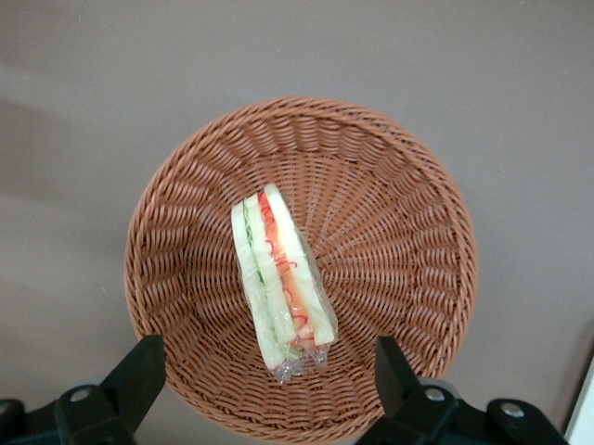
- The sandwich located at (281,278) is less than 5in from camera, true?
= No
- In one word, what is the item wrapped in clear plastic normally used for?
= Eating
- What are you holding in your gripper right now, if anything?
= Nothing, the gripper is empty
- what depth is the spot at (349,100) at
Answer in inches. A rough figure will do. Digits only.
= 13
- Along the viewing direction, how far away is the spot at (461,199), in inches? A rough figure will do. Digits only.
= 11
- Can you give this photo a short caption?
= Wrapped sandwich in a wicker basket
- does the basket located at (408,195) sit further than 8in away from the lens
= Yes
